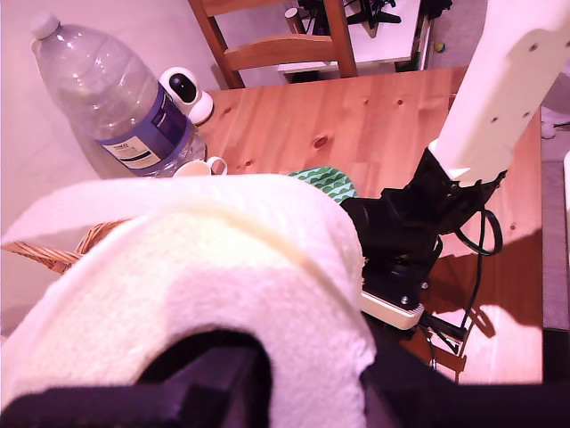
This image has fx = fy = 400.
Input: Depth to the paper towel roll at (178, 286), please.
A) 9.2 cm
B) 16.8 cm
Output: A)
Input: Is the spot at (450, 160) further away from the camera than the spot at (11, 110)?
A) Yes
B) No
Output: B)
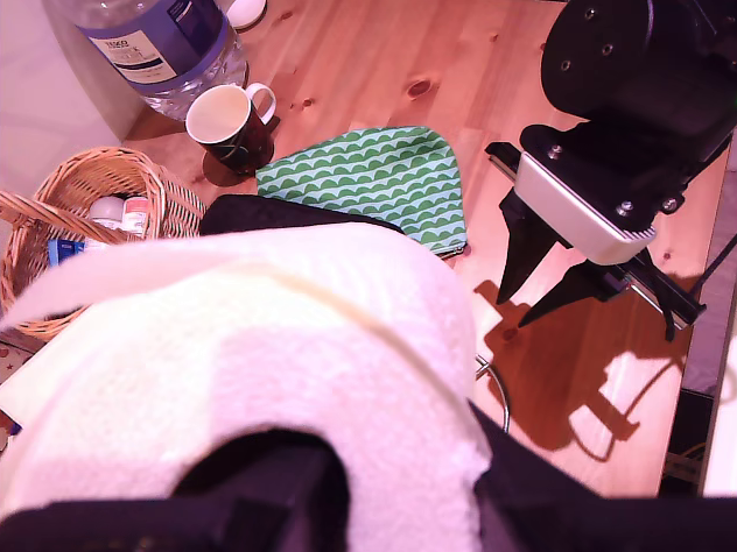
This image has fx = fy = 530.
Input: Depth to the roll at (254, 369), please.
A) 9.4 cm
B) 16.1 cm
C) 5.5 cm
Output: A)
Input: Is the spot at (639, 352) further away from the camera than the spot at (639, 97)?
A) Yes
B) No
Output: A)
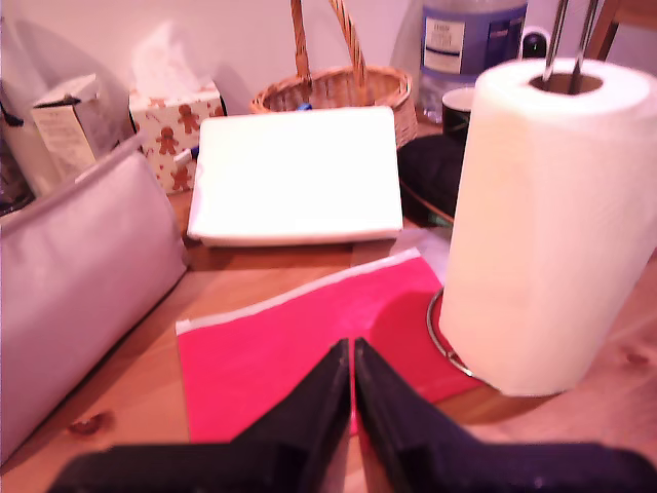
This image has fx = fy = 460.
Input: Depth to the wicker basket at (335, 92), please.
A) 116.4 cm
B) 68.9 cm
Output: B)
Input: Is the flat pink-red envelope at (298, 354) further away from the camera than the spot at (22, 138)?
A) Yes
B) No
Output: B)
